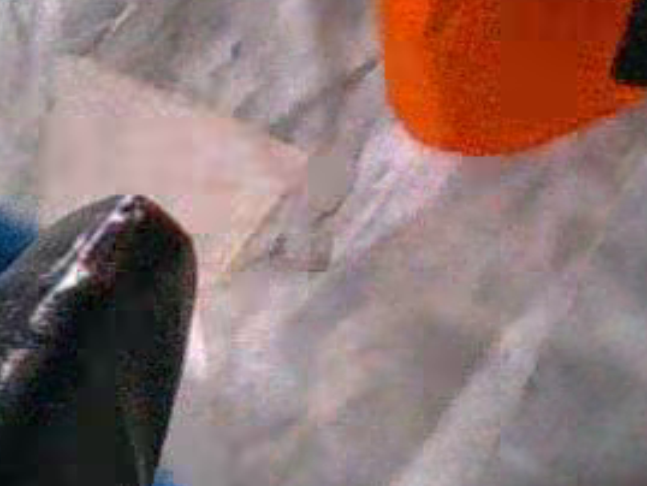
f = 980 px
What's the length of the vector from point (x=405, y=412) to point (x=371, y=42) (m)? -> Approx. 0.416 meters
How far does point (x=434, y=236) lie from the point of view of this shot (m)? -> Approx. 0.909 meters
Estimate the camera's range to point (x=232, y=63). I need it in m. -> Approx. 1.043 meters
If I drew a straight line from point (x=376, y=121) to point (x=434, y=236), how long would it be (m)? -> Approx. 0.148 meters
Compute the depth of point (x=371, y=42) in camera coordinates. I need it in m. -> Approx. 1.038 meters
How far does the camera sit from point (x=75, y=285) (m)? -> Approx. 0.081 meters
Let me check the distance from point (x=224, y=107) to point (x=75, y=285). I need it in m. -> Approx. 0.947 meters
